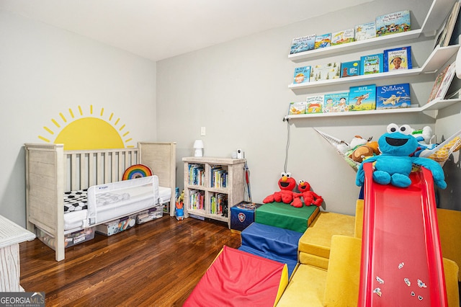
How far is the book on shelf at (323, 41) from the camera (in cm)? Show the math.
Edge pixels: (314, 41), (330, 41)
True span ≈ 16.0 cm
Apparent span = 330 - 314 = 16 px
Focal length ≈ 230 px
Distance = focal length · true span / apparent span = 230 · 16.0 / 16 = 230.0 cm
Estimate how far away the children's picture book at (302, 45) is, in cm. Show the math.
Edge pixels: (290, 46), (315, 41)
True span ≈ 26.0 cm
Apparent span = √((315 - 290)² + (46 - 41)²) = 25 px
Distance = focal length · true span / apparent span = 230 · 26.0 / 25 = 239.2 cm
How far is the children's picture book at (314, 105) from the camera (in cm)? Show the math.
Edge pixels: (314, 95), (314, 113)
True span ≈ 18.3 cm
Apparent span = 113 - 95 = 18 px
Distance = focal length · true span / apparent span = 230 · 18.3 / 18 = 233.8 cm
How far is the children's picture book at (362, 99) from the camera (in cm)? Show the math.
Edge pixels: (348, 97), (376, 97)
True span ≈ 25.2 cm
Apparent span = 376 - 348 = 28 px
Distance = focal length · true span / apparent span = 230 · 25.2 / 28 = 207.0 cm
